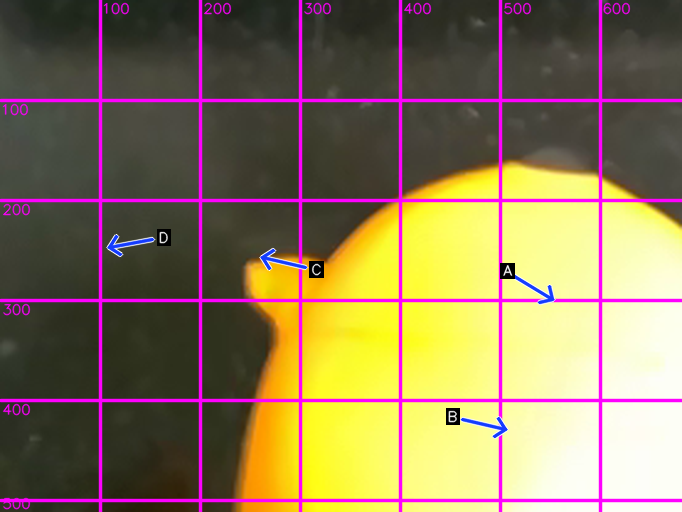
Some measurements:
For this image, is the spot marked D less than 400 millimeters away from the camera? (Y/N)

Y.

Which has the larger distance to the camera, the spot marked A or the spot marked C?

The spot marked C.

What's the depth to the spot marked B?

Roughly 70 millimeters.

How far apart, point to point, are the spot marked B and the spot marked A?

Roughly 13 millimeters.

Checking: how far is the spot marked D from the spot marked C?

Roughly 43 millimeters.

